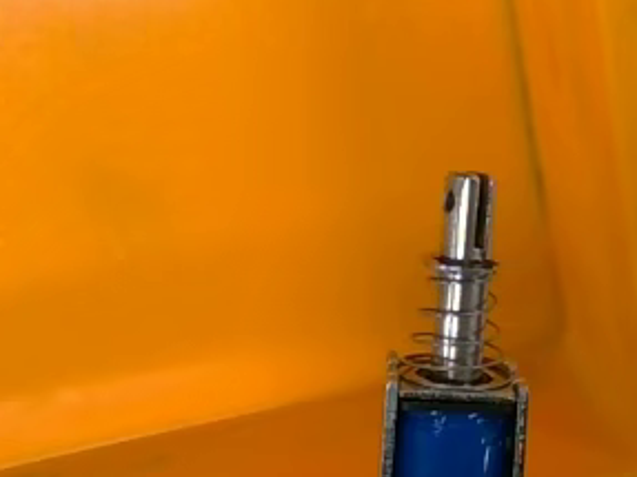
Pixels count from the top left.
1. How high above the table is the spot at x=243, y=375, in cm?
0.0 cm
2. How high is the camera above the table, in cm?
24.5 cm
